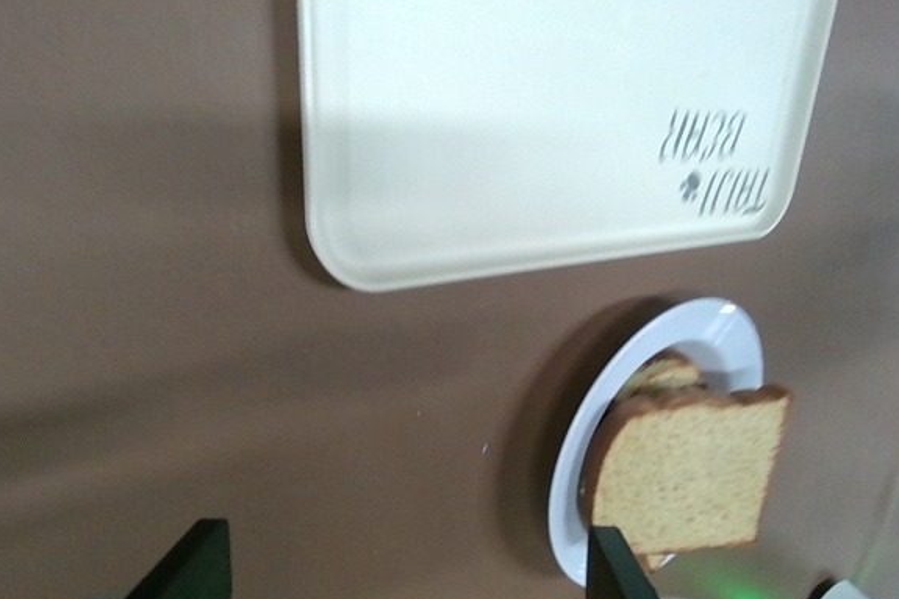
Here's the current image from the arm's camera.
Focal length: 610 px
Depth-wise, along the approach, the slice @ column 680, row 462 lies in front of the fingers by 209 millimeters.
The approach-axis offset between the TCP and the plate @ column 712, row 330 is 250 millimeters.
For the fingers to line up with the plate @ column 712, row 330, the hand should shift 189 millimeters right.
Centering the tool tip on the slice @ column 680, row 462 calls for a sideways translation of 155 millimeters right.
